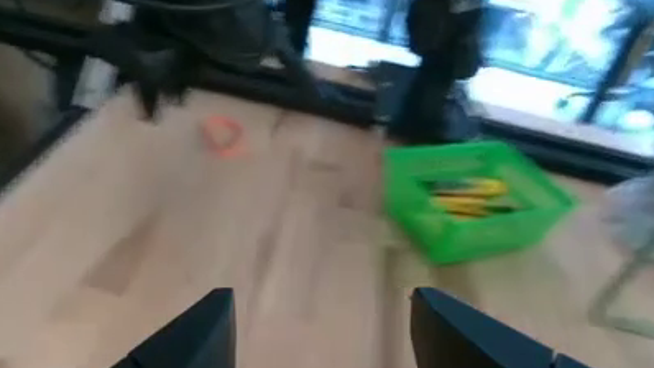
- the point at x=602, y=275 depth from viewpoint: 20.4 inches
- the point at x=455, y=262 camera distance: 18.8 inches
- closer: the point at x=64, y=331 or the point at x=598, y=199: The point at x=64, y=331
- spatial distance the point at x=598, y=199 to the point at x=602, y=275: 6.2 inches
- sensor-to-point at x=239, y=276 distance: 15.8 inches
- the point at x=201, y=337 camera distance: 3.0 inches
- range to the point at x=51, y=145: 19.4 inches
